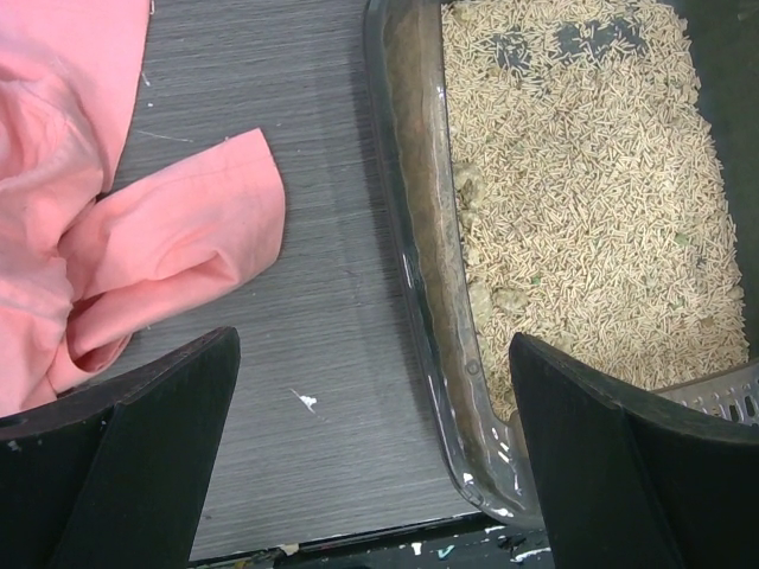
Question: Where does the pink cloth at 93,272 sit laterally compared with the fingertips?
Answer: Left: 17.6 centimetres.

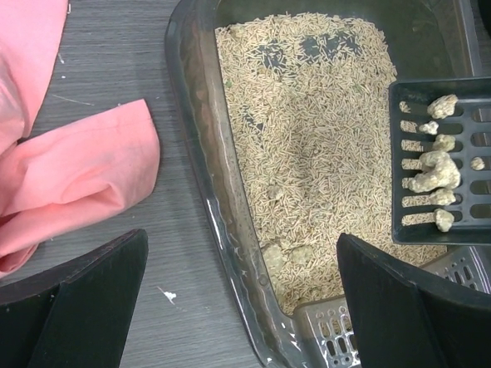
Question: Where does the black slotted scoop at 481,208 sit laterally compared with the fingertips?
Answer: Right: 14.8 centimetres.

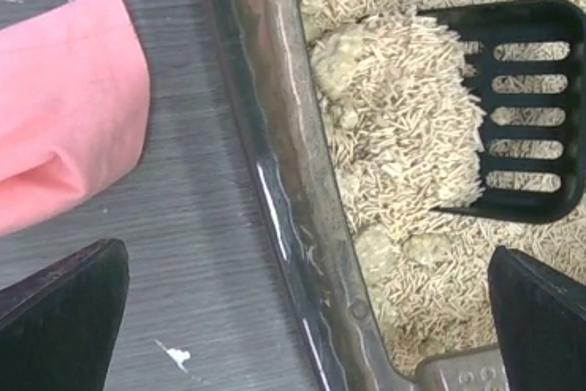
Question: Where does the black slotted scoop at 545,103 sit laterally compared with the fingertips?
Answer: Right: 10.7 centimetres.

